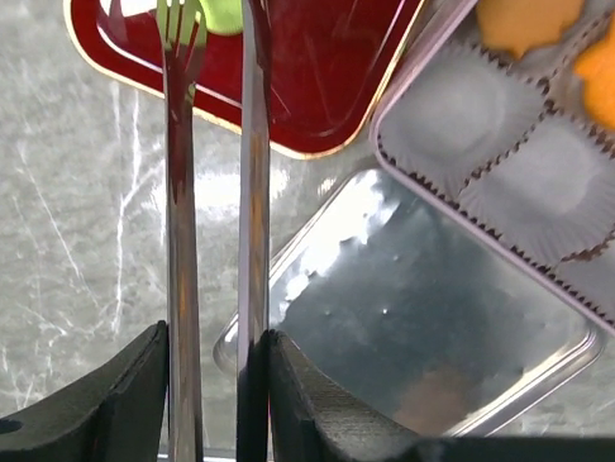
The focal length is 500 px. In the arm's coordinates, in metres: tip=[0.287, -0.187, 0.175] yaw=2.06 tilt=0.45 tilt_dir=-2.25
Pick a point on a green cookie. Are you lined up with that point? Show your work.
Green cookie: pixel (219, 10)
Spot straight below the gripper: (283, 186)
Error right in the picture ≈ -0.036 m
Error up in the picture ≈ 0.092 m
Picture right, in the arm's axes = (cos(yaw), sin(yaw)) = (cos(2.06), sin(2.06)) = (-0.470, 0.883)
Picture up, in the arm's axes = (-sin(yaw), cos(yaw)) = (-0.883, -0.470)
Move = error right · picture right + error up · picture up = -0.036 · (-0.470, 0.883) + 0.092 · (-0.883, -0.470) = (-0.064, -0.075) m
New position = tip + move = (0.287, -0.187) + (-0.064, -0.075) = (0.223, -0.262) m
Distance to move = √((-0.064)² + (-0.075)²) = 0.099 m
Lined up (within 0.02 m)? 0.099 ≥ 0.02, so no
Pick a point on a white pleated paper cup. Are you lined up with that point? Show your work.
White pleated paper cup: pixel (463, 114)
Spot straight below the gripper: (283, 186)
Error right in the picture ≈ 0.089 m
Error up in the picture ≈ 0.046 m
Picture right, in the arm's axes = (cos(yaw), sin(yaw)) = (cos(2.06), sin(2.06)) = (-0.470, 0.883)
Picture up, in the arm's axes = (-sin(yaw), cos(yaw)) = (-0.883, -0.470)
Move = error right · picture right + error up · picture up = 0.089 · (-0.470, 0.883) + 0.046 · (-0.883, -0.470) = (-0.082, 0.057) m
New position = tip + move = (0.287, -0.187) + (-0.082, 0.057) = (0.205, -0.130) m
Distance to move = √((-0.082)² + 0.057²) = 0.100 m
Lined up (within 0.02 m)? 0.100 ≥ 0.02, so no
